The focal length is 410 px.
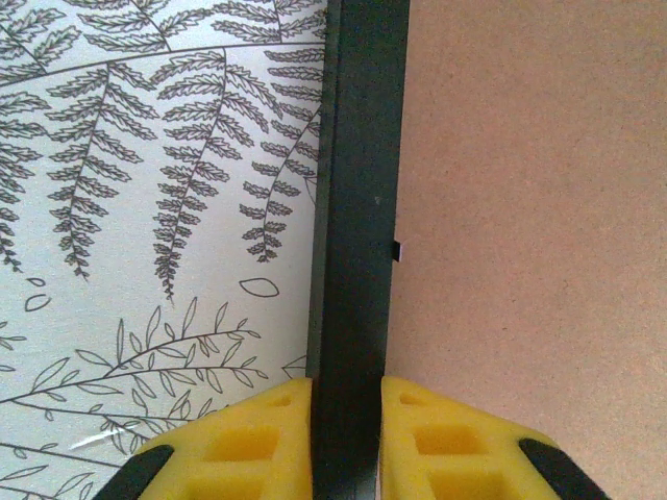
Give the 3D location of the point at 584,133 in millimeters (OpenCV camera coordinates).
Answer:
(72, -34, 116)

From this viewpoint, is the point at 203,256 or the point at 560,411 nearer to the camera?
the point at 203,256

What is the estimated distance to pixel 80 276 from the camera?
8.6 centimetres

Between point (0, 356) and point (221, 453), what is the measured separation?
0.053 metres

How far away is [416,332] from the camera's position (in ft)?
0.352

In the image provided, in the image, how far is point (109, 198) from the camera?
8.7cm

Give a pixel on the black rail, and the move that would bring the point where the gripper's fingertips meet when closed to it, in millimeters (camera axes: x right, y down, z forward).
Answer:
[360,188], offset (3, -48, -6)

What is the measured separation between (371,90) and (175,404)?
0.083m

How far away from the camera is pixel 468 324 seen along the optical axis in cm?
11.1

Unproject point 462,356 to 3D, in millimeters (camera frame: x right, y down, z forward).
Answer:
(34, 29, 111)

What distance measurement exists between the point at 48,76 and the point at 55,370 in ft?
0.202

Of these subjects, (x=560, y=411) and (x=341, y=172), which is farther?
(x=560, y=411)

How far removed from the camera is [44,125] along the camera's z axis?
0.271 feet

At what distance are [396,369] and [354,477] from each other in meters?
0.028

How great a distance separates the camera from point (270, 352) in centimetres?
9.8

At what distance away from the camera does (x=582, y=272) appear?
120mm

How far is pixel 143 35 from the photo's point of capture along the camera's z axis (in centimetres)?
8.6
